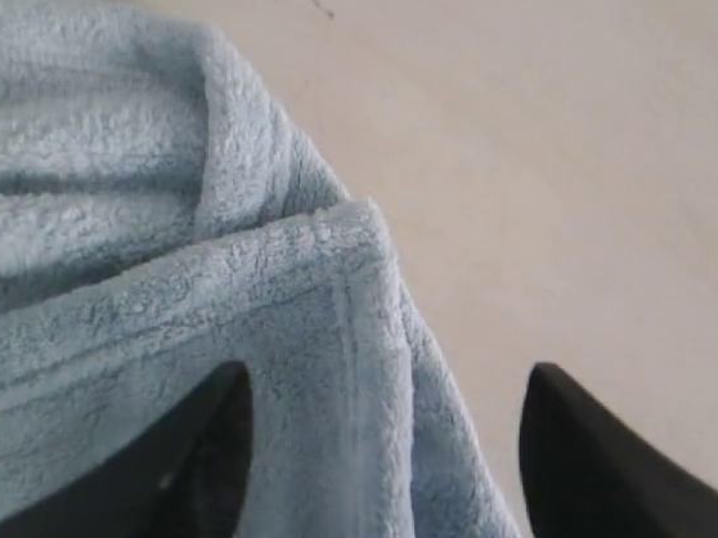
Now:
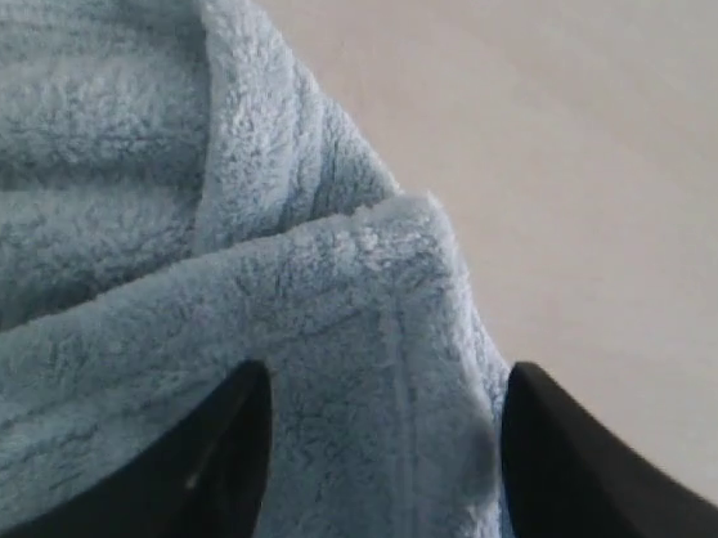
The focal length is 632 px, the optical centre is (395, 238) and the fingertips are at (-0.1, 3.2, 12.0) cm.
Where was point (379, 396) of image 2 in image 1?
[331, 350]
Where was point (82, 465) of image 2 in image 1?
[110, 398]
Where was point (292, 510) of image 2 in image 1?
[265, 434]
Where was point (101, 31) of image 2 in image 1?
[124, 74]
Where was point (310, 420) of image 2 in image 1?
[279, 366]
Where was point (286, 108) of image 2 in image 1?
[263, 134]
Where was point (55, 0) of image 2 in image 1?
[91, 51]
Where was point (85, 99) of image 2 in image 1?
[115, 126]
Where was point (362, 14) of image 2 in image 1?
[321, 61]
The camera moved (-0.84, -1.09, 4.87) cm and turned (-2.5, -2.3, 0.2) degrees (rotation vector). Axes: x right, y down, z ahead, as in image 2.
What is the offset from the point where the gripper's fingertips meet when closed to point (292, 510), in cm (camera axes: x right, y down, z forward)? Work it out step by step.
Same point in image 1: (265, 434)
Lens distortion: small
Corrected for the turn = (265, 434) rotated by (2.5, 2.3, -0.2) degrees = (293, 403)
Disparity in y = 403 - 510 = -107 px
Pixels from centre = 403 - 238 = 165 px
Depth = (focal length × move down - pixels from centre × move ahead) / disparity = (632 × (-1.09) - 165 × 4.87) / (-107) = (-688.88 - 803.55) / (-107) = -1492.43 / (-107) = 13.9 cm
Right of the camera = (x - centre x) × depth / focal length = (292 - 395) × 13.9 / 632 = -2.3 cm
Down from the camera = (y - centre y) × depth / focal length = (510 - 238) × 13.9 / 632 = 6.0 cm
Offset = (right, down, depth) - fingertips = (-2.3, 6.0, 13.9) - (-0.1, 3.2, 12.0) = (-2.2, 2.8, 1.9) cm
Between the fingers? no
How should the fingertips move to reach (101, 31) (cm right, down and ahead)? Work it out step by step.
Same point in image 1: (124, 74)
Lens distortion: small
Corrected for the turn = (124, 74) rotated by (2.5, 2.3, -0.2) degrees = (150, 48)
Disparity in x = 150 - 101 = 49 px
Pixels from centre = 150 - 395 = -245 px
Depth = (focal length × move right - pixels from centre × move ahead) / disparity = (632 × (-0.84) - (-245) × 4.87) / 49 = (-530.88 - (-1193.15)) / 49 = 662.27 / 49 = 13.5 cm
Right of the camera = (x - centre x) × depth / focal length = (101 - 395) × 13.5 / 632 = -6.3 cm
Down from the camera = (y - centre y) × depth / focal length = (31 - 238) × 13.5 / 632 = -4.4 cm
Offset = (right, down, depth) - fingertips = (-6.3, -4.4, 13.5) - (-0.1, 3.2, 12.0) = (-6.2, -7.6, 1.5) cm
Between the fingers? no
